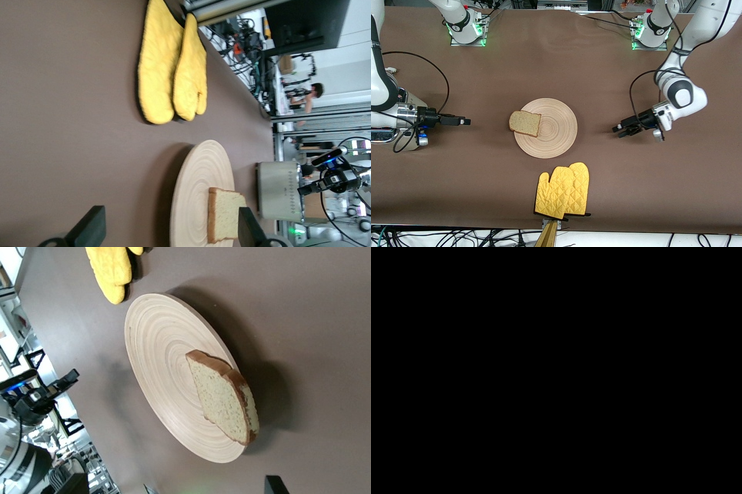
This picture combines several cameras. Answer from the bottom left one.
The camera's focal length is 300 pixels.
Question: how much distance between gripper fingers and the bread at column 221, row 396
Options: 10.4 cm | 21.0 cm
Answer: 21.0 cm

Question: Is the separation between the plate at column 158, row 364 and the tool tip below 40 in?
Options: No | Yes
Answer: Yes

